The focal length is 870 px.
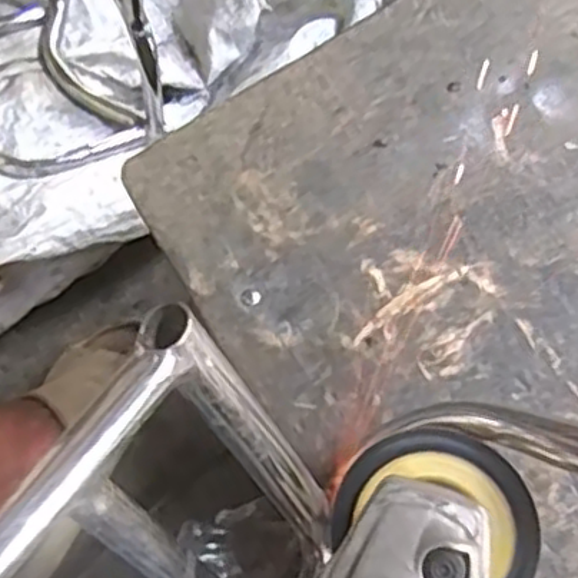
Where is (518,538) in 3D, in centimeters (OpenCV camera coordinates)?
(10.8, 11.7, 40.5)

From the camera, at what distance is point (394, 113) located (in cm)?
54.5

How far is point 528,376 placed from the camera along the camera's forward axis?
0.472 m

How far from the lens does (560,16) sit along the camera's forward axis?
1.851ft

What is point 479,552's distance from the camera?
0.353 m

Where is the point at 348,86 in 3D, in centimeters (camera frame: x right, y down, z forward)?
(3.8, -12.9, 55.6)

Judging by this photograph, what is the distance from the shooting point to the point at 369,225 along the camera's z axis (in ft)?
1.685

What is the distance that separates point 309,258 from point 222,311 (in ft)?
0.196

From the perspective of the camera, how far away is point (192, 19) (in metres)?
1.132

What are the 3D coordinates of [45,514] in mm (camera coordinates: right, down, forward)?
(-84, 78, 297)

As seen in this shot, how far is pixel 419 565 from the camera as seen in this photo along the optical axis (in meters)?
0.351

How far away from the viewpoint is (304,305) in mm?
498

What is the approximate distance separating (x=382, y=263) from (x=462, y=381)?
0.082m

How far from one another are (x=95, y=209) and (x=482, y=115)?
0.440m

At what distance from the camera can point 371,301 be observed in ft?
1.624
